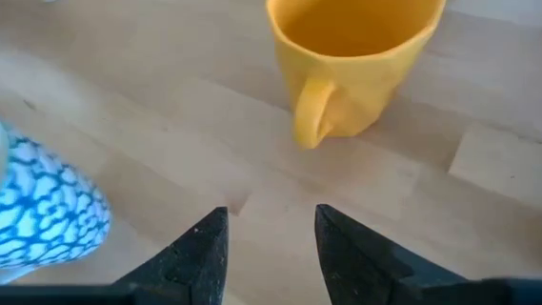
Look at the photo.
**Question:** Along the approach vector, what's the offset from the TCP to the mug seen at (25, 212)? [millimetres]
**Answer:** 45 mm

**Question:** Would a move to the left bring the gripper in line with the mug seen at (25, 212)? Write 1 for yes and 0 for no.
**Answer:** 1

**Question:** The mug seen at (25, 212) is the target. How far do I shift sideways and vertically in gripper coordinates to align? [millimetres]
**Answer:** 123 mm left / 21 mm down

